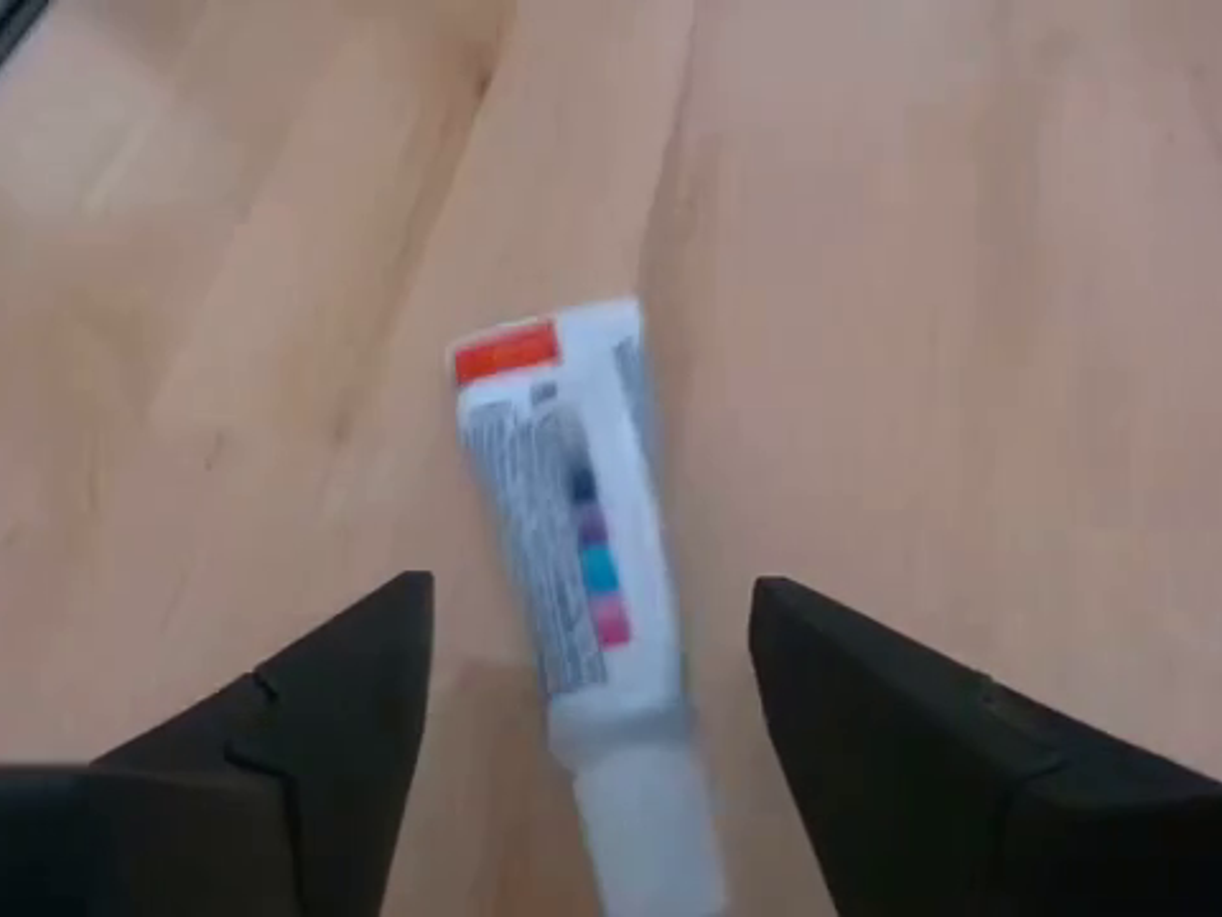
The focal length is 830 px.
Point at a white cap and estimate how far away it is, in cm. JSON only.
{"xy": [642, 788], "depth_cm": 11.9}
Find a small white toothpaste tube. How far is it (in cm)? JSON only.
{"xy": [607, 620], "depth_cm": 11.4}
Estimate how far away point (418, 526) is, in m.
0.145
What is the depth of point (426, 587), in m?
0.102
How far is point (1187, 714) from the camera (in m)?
0.114
